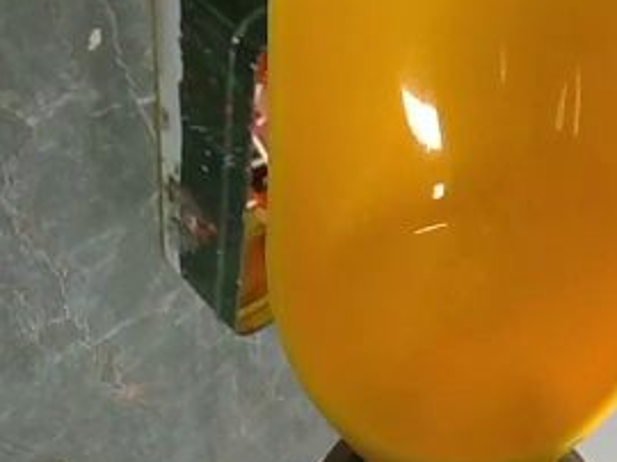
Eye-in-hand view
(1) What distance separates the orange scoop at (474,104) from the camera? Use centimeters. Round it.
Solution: 11 centimeters, roughly.
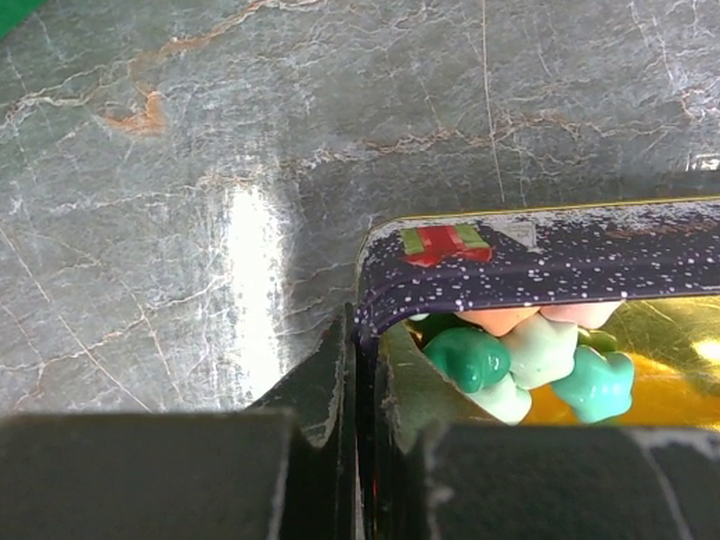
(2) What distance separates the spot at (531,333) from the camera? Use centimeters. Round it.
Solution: 14 centimeters, roughly.
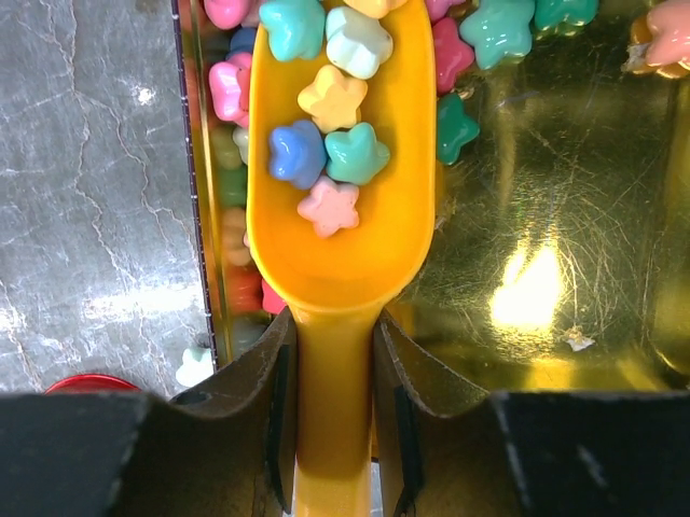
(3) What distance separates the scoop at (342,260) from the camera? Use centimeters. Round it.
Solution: 14 centimeters, roughly.
